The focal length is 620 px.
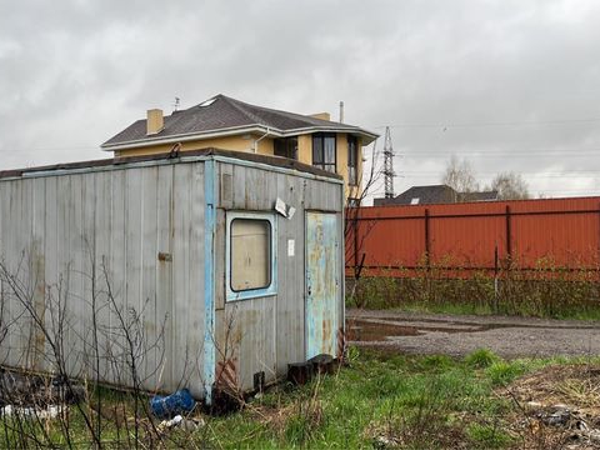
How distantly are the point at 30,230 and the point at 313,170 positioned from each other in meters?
3.41

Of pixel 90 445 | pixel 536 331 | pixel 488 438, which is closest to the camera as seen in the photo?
pixel 90 445

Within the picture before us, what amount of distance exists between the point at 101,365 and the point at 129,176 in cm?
200

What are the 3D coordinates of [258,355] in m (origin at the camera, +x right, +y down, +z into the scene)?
(-0.44, 1.36, 6.42)

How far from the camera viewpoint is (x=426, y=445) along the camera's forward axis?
4249 mm

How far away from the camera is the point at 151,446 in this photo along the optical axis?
290cm

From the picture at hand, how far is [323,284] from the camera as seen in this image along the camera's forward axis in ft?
25.3

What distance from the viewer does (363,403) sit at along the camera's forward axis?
18.6ft

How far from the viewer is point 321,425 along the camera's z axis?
474 centimetres

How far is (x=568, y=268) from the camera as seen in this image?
13.1 meters

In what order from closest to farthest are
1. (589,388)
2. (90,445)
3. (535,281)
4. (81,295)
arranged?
(90,445)
(589,388)
(81,295)
(535,281)

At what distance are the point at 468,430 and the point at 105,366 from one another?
3.66 m

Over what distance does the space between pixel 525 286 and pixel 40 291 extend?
994cm

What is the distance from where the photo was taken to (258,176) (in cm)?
647

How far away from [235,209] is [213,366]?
1536 mm

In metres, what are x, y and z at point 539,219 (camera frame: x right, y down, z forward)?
(5.77, -0.14, 15.05)

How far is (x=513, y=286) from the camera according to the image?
524 inches

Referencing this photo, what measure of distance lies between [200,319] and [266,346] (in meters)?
1.10

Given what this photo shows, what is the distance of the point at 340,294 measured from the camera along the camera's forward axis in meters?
8.13

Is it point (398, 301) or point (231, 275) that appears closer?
point (231, 275)

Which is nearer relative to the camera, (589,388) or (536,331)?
(589,388)

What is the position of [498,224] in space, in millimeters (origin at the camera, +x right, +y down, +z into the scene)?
(4932, -16, 15532)

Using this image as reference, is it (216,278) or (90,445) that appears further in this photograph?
(216,278)
